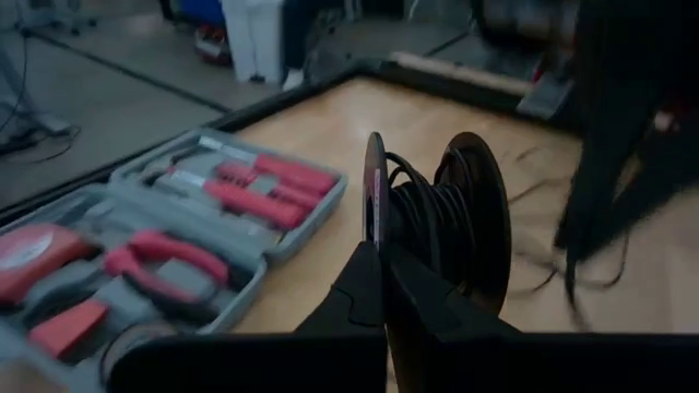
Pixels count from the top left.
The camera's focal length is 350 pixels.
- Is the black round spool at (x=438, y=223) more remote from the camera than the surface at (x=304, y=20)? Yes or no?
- no
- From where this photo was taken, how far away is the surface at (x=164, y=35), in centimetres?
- 363.4 centimetres from the camera.
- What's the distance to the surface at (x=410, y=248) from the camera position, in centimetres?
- I'd estimate 12.2 centimetres.
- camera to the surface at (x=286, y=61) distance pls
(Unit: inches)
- 105.3 inches or so.
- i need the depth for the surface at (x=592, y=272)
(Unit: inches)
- Looks like 11.8 inches.
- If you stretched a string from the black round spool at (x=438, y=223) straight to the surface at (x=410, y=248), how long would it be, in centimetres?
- Looks like 1.5 centimetres.
